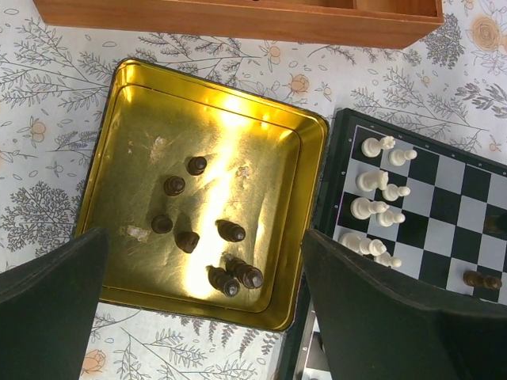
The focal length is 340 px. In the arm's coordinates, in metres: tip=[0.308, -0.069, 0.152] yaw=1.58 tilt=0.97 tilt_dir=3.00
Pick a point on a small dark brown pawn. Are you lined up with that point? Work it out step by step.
Small dark brown pawn: at (220, 279)
Where the gripper would land if lowered straight down: (172, 230)
Gap right in the picture: about 0.036 m
Gap up in the picture: about -0.038 m
Picture right, in the arm's axes = (cos(yaw), sin(yaw)) = (cos(1.58), sin(1.58)) = (-0.009, 1.000)
Picture up, in the arm's axes = (-sin(yaw), cos(yaw)) = (-1.000, -0.009)
Move = gap right * picture right + gap up * picture up = 0.036 * (-0.009, 1.000) + (-0.038) * (-1.000, -0.009) = (0.038, 0.036) m
Target = tip + move = (0.308, -0.069) + (0.038, 0.036) = (0.346, -0.033) m
Length of the move = sqrt(0.038^2 + 0.036^2) = 0.052 m
Lined up (within 0.02 m)? 0.052 >= 0.02, so no
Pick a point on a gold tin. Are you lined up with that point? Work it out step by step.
Gold tin: at (178, 118)
Where the gripper would land if lowered straight down: (172, 230)
Gap right in the picture: about 0.003 m
Gap up in the picture: about 0.095 m
Picture right, in the arm's axes = (cos(yaw), sin(yaw)) = (cos(1.58), sin(1.58)) = (-0.009, 1.000)
Picture up, in the arm's axes = (-sin(yaw), cos(yaw)) = (-1.000, -0.009)
Move = gap right * picture right + gap up * picture up = 0.003 * (-0.009, 1.000) + 0.095 * (-1.000, -0.009) = (-0.095, 0.002) m
Target = tip + move = (0.308, -0.069) + (-0.095, 0.002) = (0.213, -0.067) m
Length of the move = sqrt((-0.095)^2 + 0.002^2) = 0.095 m
Lined up (within 0.02 m)? 0.095 >= 0.02, so no
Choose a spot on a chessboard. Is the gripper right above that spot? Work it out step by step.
Chessboard: at (465, 188)
Where the gripper would land if lowered straight down: (172, 230)
Gap right in the picture: about 0.287 m
Gap up in the picture: about 0.041 m
Picture right, in the arm's axes = (cos(yaw), sin(yaw)) = (cos(1.58), sin(1.58)) = (-0.009, 1.000)
Picture up, in the arm's axes = (-sin(yaw), cos(yaw)) = (-1.000, -0.009)
Move = gap right * picture right + gap up * picture up = 0.287 * (-0.009, 1.000) + 0.041 * (-1.000, -0.009) = (-0.044, 0.287) m
Target = tip + move = (0.308, -0.069) + (-0.044, 0.287) = (0.264, 0.218) m
Length of the move = sqrt((-0.044)^2 + 0.287^2) = 0.290 m
Lined up (within 0.02 m)? 0.290 >= 0.02, so no
